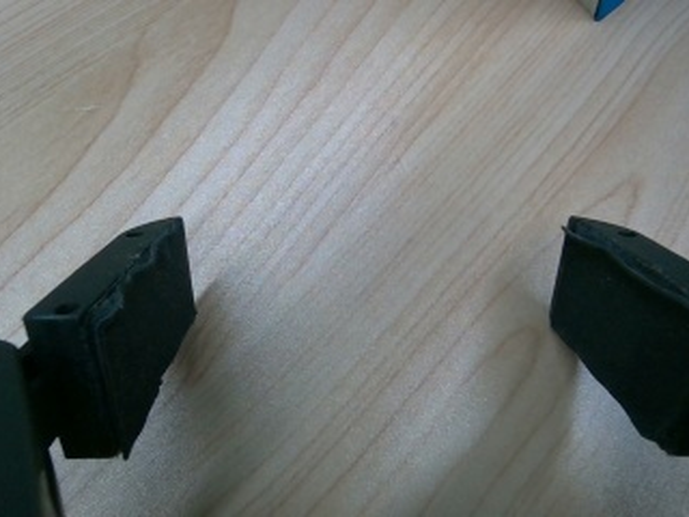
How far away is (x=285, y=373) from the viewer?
96 mm

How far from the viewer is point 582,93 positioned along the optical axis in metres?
0.128

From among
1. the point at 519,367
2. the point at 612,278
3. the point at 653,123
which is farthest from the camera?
the point at 653,123

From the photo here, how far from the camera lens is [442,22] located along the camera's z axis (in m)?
0.139

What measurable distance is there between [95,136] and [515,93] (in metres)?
0.112

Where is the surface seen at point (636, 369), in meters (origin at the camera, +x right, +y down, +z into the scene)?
(0.045, 0.017, 0.072)

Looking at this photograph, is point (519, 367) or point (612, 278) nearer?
point (612, 278)

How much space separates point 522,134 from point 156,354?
0.102 metres

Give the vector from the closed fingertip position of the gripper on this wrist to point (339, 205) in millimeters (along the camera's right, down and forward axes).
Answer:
(-10, -15, 1)

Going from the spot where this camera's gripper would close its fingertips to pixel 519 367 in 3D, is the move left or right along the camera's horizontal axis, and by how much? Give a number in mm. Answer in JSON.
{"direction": "right", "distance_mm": 28}

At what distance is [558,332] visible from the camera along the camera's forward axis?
99 millimetres

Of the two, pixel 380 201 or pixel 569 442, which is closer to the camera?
pixel 569 442

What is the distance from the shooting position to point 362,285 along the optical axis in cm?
10.4

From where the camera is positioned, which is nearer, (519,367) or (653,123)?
(519,367)

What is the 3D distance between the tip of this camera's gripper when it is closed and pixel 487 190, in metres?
0.032

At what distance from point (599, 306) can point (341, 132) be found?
7.4cm

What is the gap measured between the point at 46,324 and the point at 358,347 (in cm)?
5.9

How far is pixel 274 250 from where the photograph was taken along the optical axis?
0.353 feet

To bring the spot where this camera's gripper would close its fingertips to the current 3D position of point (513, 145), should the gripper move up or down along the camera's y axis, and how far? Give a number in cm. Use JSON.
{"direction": "up", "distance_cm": 3.1}

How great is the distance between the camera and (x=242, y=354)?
0.098m

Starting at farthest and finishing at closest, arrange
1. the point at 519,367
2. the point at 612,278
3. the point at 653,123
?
the point at 653,123 > the point at 519,367 > the point at 612,278

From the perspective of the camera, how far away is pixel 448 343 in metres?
0.100

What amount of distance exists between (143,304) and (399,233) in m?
0.060

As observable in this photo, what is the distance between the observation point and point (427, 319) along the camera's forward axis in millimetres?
102

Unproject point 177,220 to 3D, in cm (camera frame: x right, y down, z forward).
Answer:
(-3.1, -0.7, 8.8)

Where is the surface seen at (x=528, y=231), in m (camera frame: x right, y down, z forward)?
(0.043, -0.006, 0.111)

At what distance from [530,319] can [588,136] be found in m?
0.055
